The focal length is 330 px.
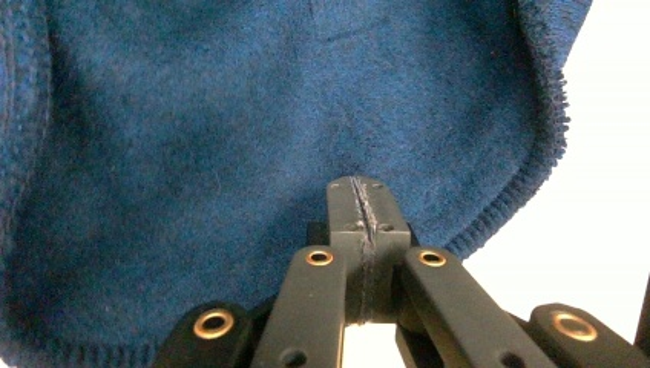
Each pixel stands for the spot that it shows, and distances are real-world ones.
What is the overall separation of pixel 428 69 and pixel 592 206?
90 millimetres

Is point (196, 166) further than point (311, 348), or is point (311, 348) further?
point (196, 166)

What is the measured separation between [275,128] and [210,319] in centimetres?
6.8

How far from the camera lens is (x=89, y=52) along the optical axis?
0.309ft

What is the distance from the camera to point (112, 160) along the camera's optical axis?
98 mm

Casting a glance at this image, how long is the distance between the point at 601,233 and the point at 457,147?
0.074m

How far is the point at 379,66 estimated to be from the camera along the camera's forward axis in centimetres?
12.5

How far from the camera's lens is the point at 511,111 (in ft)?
0.429

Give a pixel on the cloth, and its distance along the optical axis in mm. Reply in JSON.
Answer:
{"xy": [230, 115], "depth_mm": 106}

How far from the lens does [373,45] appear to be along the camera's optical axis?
0.124m

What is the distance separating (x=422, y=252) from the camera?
0.074 metres

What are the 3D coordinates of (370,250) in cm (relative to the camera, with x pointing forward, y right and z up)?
(7.9, 1.1, -1.6)

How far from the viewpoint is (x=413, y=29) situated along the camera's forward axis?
0.425ft

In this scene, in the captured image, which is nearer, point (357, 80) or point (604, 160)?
point (357, 80)

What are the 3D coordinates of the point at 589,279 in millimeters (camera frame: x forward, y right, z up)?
(144, 115, -42)

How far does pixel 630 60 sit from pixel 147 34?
20.6 centimetres

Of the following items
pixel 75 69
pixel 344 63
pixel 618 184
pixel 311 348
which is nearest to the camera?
pixel 311 348

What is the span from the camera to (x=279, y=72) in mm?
110
